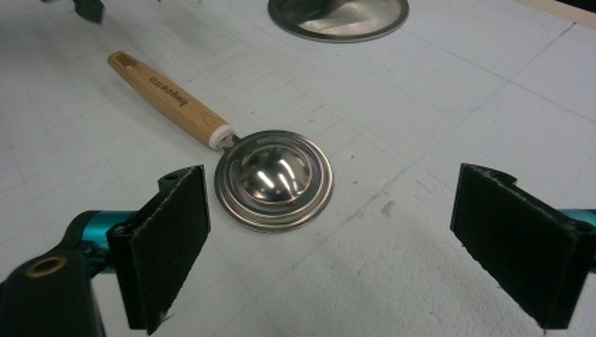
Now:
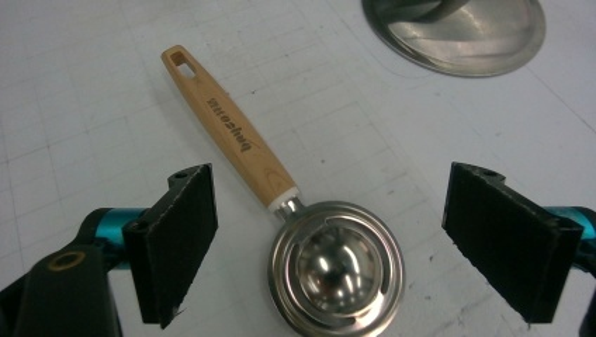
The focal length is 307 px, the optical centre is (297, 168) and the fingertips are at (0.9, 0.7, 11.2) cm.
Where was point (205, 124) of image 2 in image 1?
[149, 98]
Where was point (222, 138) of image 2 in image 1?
[163, 101]
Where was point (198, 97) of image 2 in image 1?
[140, 78]
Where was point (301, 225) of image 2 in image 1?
[237, 149]
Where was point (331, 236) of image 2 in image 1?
[266, 153]
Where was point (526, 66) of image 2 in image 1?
[401, 28]
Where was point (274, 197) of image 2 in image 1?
[211, 132]
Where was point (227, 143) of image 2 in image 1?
[167, 104]
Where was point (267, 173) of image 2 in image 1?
[204, 117]
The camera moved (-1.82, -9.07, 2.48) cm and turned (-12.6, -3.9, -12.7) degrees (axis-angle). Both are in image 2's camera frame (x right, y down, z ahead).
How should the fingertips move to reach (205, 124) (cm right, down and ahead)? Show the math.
Same point in image 1: (149, 98)
Lens distortion: small
Corrected for the turn = (149, 98) rotated by (12.6, 3.9, 12.7) degrees = (190, -6)
Disparity in y = -6 - 124 = -130 px
Pixels from centre = -6 - 168 = -174 px
Depth = (focal length × move down - pixels from centre × move ahead) / disparity = (307 × (-9.07) - (-174) × 2.48) / (-130) = (-2784.49 - (-431.52)) / (-130) = -2352.97 / (-130) = 18.1 cm
Right of the camera = (x - centre x) × depth / focal length = (205 - 297) × 18.1 / 307 = -5.4 cm
Down from the camera = (y - centre y) × depth / focal length = (124 - 168) × 18.1 / 307 = -2.6 cm
Offset = (right, down, depth) - fingertips = (-5.4, -2.6, 18.1) - (0.9, 0.7, 11.2) = (-6.3, -3.3, 6.9) cm
Is that point where the fingertips would close? no
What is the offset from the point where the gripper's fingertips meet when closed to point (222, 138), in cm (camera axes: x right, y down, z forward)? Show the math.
Same point in image 1: (163, 101)
Lens distortion: small
Corrected for the turn = (163, 101) rotated by (12.6, 3.9, 12.7) degrees = (203, 1)
Disparity in y = 1 - 138 = -137 px
Pixels from centre = 1 - 168 = -167 px
Depth = (focal length × move down - pixels from centre × move ahead) / disparity = (307 × (-9.07) - (-167) × 2.48) / (-137) = (-2784.49 - (-414.16)) / (-137) = -2370.33 / (-137) = 17.3 cm
Right of the camera = (x - centre x) × depth / focal length = (222 - 297) × 17.3 / 307 = -4.2 cm
Down from the camera = (y - centre y) × depth / focal length = (138 - 168) × 17.3 / 307 = -1.7 cm
Offset = (right, down, depth) - fingertips = (-4.2, -1.7, 17.3) - (0.9, 0.7, 11.2) = (-5.1, -2.4, 6.1) cm
Is that point where the fingertips would close? no
